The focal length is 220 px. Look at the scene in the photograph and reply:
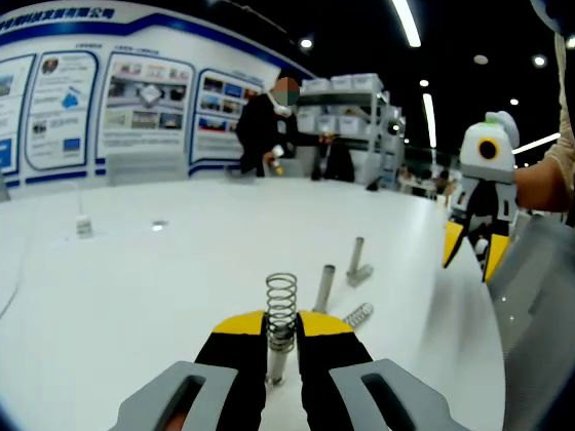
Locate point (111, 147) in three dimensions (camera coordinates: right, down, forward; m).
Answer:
(-1.538, -0.592, 1.381)

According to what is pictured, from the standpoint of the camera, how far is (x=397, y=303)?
231mm

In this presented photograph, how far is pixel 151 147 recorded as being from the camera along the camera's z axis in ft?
5.584

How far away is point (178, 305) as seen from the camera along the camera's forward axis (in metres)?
0.192

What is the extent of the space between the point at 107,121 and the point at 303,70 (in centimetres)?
296.7

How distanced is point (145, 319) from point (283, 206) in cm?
53.9

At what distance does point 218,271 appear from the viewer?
0.889 feet

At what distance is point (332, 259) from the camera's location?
347 mm

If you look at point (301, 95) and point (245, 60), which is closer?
point (245, 60)

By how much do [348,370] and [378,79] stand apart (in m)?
2.786

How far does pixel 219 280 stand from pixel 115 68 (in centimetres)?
217.1

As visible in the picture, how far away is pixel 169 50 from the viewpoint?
1460mm

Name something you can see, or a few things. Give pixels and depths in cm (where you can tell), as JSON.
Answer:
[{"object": "pin", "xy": [275, 365], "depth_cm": 11.5}, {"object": "spring", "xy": [280, 302]}]

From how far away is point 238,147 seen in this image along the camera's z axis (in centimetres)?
250.5

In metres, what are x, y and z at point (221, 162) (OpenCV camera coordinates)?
(-0.761, -0.610, 2.384)

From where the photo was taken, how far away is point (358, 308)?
0.210 metres

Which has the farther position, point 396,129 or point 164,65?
point 396,129

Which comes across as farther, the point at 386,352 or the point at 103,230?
the point at 103,230
